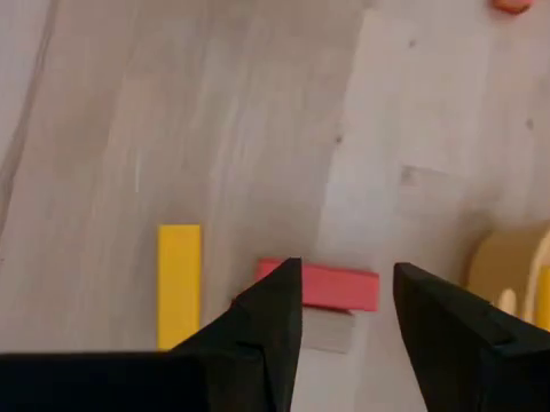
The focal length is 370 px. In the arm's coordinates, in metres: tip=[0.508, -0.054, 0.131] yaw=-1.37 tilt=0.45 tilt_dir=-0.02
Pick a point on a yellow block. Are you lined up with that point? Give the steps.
Yellow block: pixel (179, 284)
Spot straight below the gripper: (305, 254)
Gap right in the picture ~ -0.076 m
Gap up in the picture ~ -0.016 m
Picture right, in the arm's axes = (cos(yaw), sin(yaw)) = (cos(-1.37), sin(-1.37)) = (0.199, -0.980)
Picture up, in the arm's axes = (-sin(yaw), cos(yaw)) = (0.980, 0.199)
Move = gap right * picture right + gap up * picture up = -0.076 * (0.199, -0.980) + (-0.016) * (0.980, 0.199) = (-0.031, 0.071) m
New position = tip + move = (0.508, -0.054) + (-0.031, 0.071) = (0.477, 0.017) m
Length of the move = sqrt((-0.031)**2 + 0.071**2) = 0.077 m
Lined up (within 0.02 m)? 0.077 >= 0.02, so no
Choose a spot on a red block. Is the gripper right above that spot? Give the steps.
Red block: pixel (330, 285)
Spot straight below the gripper: (305, 254)
Gap right in the picture ~ 0.015 m
Gap up in the picture ~ -0.018 m
Picture right, in the arm's axes = (cos(yaw), sin(yaw)) = (cos(-1.37), sin(-1.37)) = (0.199, -0.980)
Picture up, in the arm's axes = (-sin(yaw), cos(yaw)) = (0.980, 0.199)
Move = gap right * picture right + gap up * picture up = 0.015 * (0.199, -0.980) + (-0.018) * (0.980, 0.199) = (-0.015, -0.018) m
New position = tip + move = (0.508, -0.054) + (-0.015, -0.018) = (0.493, -0.072) m
Length of the move = sqrt((-0.015)**2 + (-0.018)**2) = 0.023 m
Lined up (within 0.02 m)? 0.023 >= 0.02, so no
